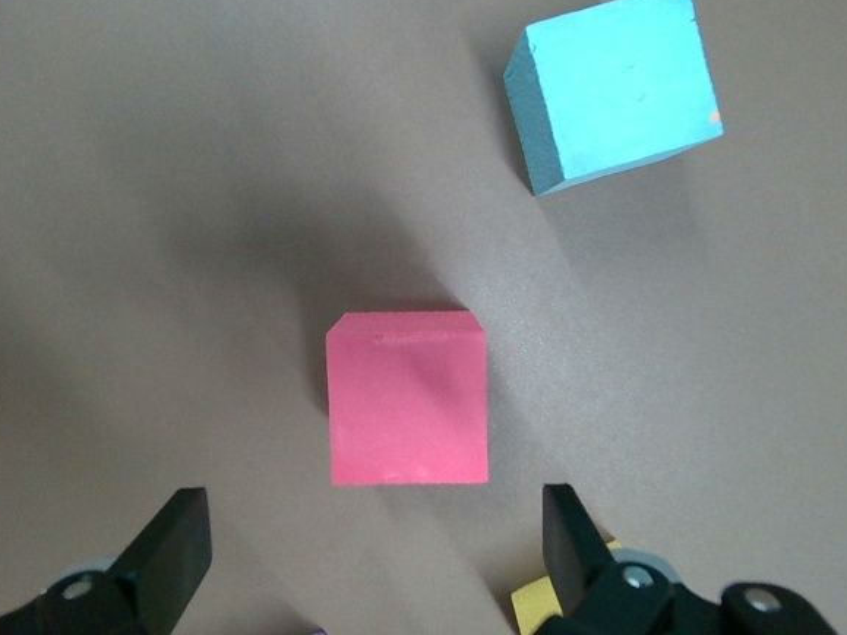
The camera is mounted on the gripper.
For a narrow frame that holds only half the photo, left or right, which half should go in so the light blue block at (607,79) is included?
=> right
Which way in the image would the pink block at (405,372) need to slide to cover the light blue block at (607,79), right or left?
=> right
